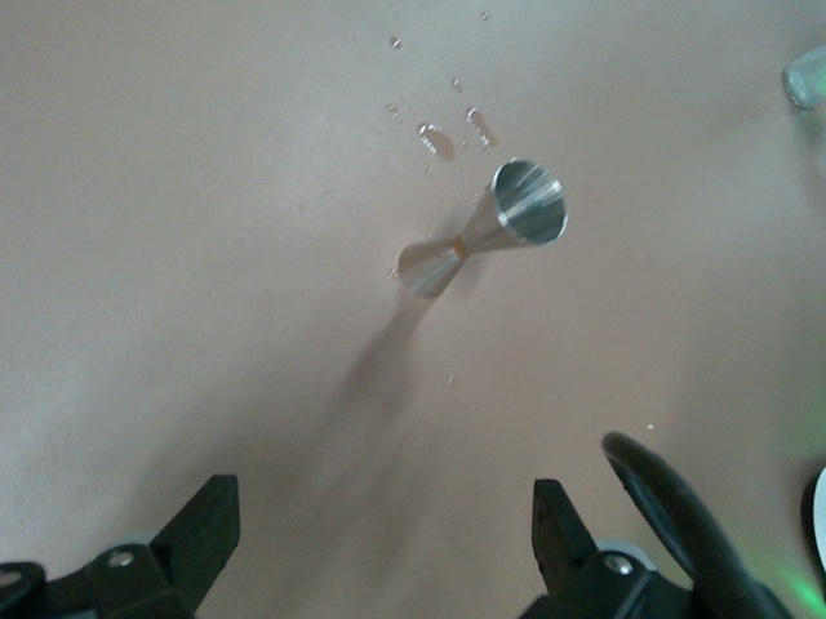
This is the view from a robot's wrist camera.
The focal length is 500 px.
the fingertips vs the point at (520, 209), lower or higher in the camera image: lower
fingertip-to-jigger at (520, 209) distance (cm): 18.2
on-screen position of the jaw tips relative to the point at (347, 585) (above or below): above
